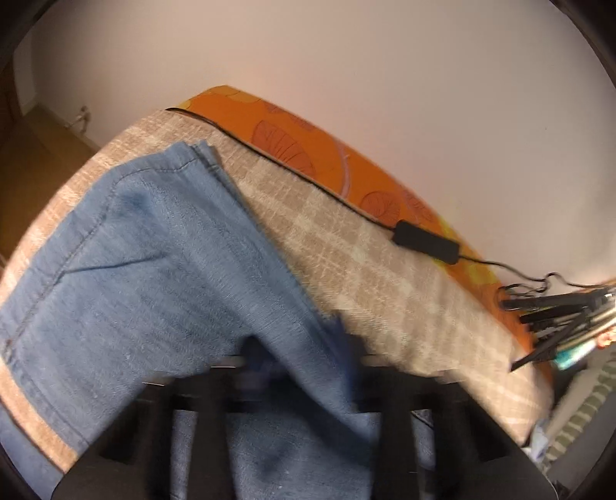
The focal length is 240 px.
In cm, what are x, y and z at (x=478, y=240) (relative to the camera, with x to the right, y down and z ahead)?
(21.7, -1.8, 23.7)

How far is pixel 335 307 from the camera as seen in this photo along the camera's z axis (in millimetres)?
146

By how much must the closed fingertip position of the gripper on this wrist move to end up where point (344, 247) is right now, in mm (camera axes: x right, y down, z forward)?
(29, -40, 36)

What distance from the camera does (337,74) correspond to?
0.170 m

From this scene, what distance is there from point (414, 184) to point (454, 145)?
0.065 m

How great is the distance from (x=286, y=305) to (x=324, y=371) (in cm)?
3.9

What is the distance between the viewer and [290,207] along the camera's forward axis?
164 mm

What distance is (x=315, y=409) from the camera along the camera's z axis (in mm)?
104

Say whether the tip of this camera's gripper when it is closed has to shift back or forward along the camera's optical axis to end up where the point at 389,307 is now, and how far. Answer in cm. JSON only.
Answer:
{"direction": "forward", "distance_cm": 3.0}

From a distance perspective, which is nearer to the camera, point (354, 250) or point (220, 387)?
point (220, 387)

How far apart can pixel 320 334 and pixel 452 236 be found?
8.33 inches

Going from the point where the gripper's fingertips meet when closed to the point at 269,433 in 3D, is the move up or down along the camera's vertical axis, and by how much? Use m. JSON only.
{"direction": "down", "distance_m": 0.053}

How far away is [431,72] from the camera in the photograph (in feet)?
0.436

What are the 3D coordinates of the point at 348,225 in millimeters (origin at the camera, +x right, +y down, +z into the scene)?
(34, -22, 176)

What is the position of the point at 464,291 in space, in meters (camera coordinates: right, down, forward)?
(0.169, 0.039, 0.207)

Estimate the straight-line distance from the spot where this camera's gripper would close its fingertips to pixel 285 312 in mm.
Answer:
18

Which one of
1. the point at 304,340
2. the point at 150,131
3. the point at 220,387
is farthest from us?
the point at 150,131

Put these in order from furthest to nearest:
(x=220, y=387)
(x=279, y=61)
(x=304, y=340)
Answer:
(x=279, y=61), (x=304, y=340), (x=220, y=387)

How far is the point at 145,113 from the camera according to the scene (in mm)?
285

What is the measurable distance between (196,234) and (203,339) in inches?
2.12

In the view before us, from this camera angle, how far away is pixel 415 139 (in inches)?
7.51

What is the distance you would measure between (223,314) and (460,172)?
9.54 inches

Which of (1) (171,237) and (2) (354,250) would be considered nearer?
(1) (171,237)

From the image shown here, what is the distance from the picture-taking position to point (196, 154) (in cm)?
14.3

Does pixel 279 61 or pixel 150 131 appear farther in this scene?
pixel 279 61

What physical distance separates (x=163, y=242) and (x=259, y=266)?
0.057 m

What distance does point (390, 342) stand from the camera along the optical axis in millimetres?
150
